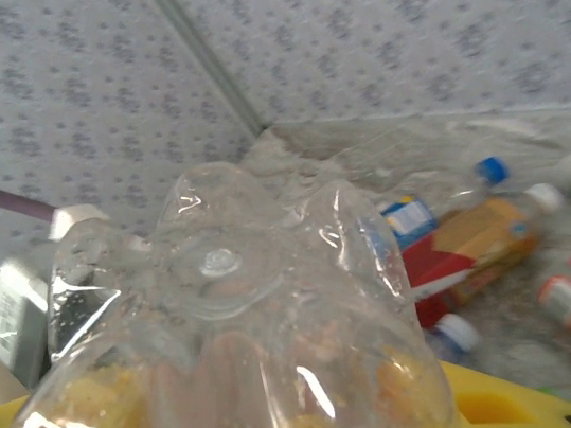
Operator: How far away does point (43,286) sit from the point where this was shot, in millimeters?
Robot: 121 mm
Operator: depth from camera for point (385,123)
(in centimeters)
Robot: 67.4 cm
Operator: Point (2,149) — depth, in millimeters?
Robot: 601 mm
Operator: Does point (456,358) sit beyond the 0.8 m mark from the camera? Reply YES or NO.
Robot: NO
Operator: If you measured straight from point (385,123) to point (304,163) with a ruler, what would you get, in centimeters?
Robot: 14.7 cm
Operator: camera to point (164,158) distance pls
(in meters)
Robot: 0.788 m
